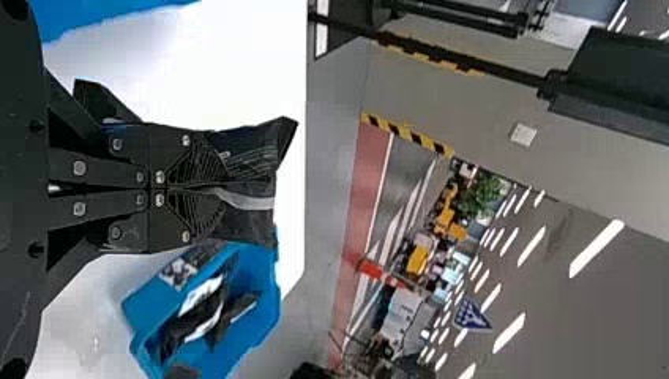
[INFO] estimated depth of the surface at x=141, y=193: 0.15 m
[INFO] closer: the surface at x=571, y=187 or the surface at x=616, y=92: the surface at x=616, y=92
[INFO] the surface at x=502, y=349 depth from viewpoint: 5.17 m
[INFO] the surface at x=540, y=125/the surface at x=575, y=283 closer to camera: the surface at x=540, y=125
